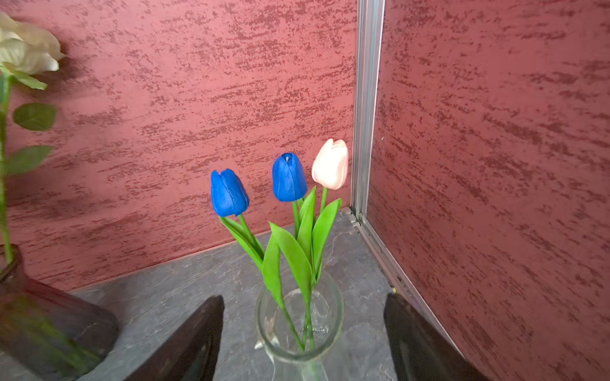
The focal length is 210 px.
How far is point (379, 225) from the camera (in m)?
0.54
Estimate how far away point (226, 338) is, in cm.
37.2
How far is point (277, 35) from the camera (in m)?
0.35
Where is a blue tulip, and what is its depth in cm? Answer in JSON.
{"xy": [229, 197], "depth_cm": 19.5}
